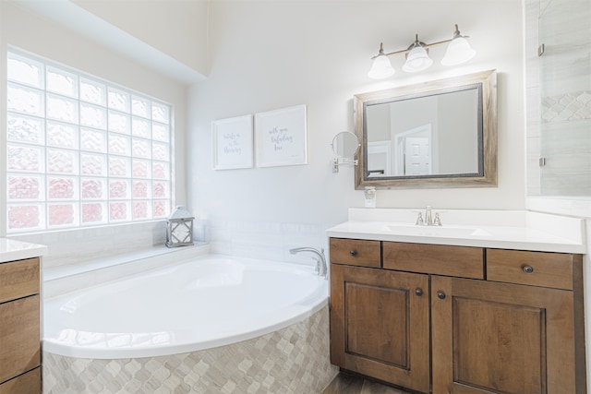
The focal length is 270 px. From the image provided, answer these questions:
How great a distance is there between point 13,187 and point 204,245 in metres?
1.39

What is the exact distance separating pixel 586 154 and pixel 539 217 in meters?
0.36

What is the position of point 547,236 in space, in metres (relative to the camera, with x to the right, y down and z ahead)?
(1.17, 0.19, 1.28)

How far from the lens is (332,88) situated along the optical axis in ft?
6.94

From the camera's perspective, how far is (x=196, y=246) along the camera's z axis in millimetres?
2570

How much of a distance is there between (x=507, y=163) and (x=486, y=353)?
1.08 meters

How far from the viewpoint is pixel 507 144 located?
1643 mm

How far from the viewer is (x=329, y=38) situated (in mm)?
2131

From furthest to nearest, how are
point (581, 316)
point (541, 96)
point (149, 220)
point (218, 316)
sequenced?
1. point (149, 220)
2. point (218, 316)
3. point (541, 96)
4. point (581, 316)

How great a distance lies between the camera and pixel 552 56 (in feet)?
4.93

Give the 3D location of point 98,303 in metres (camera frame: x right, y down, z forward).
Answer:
(-1.18, 0.63, 1.63)

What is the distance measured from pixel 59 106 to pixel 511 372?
10.2 ft

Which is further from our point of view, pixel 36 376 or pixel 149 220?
pixel 149 220

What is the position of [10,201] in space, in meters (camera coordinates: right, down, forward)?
(-1.79, 0.03, 1.72)

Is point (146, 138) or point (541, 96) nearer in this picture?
point (541, 96)

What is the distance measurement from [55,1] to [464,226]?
286cm

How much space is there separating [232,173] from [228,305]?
3.86 feet

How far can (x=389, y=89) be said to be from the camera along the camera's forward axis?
1913mm

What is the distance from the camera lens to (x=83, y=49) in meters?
2.05

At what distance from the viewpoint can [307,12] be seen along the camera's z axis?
2199 mm

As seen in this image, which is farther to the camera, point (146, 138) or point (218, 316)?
point (146, 138)

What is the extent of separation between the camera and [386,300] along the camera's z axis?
1466mm

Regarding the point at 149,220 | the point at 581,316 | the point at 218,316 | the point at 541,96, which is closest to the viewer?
the point at 581,316
